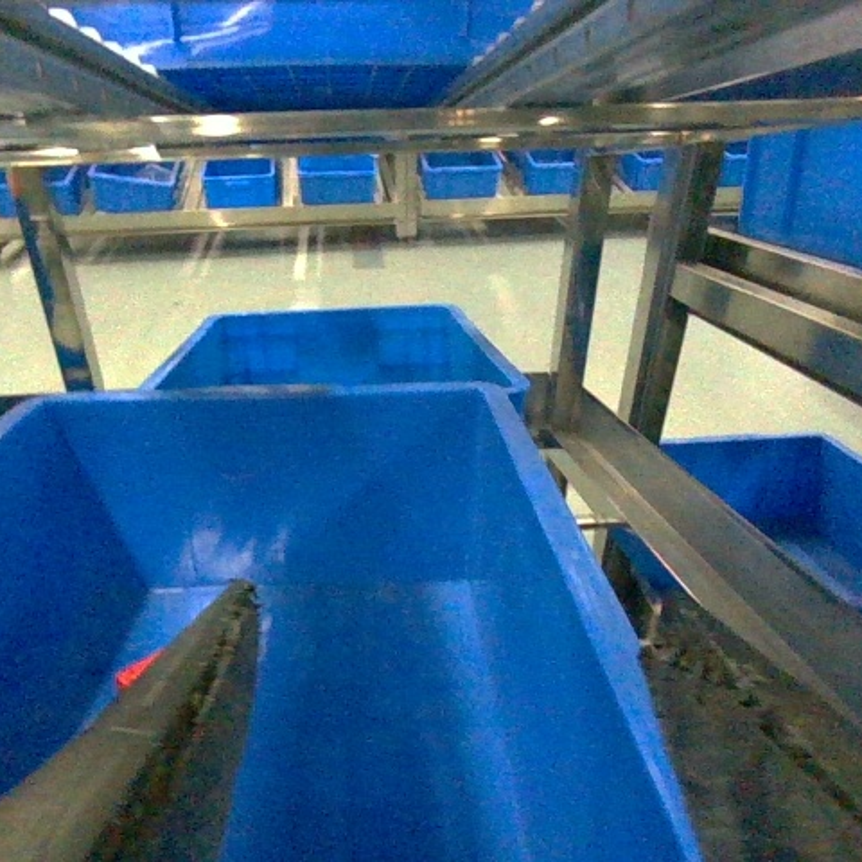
Question: Say whether the arm needs to shift left or right to align with the large blue crate seen at (453, 710).
Answer: right

Question: By how much should the gripper move forward to bring its tips level with the large blue crate seen at (453, 710)? Use cm. Digits only.
Answer: 24.2

Question: In the tool frame, what's the up-or-down component of the offset to the large blue crate seen at (453, 710) from the tool axis? Use cm. Digits only. Count up as positive.
Answer: -31.3

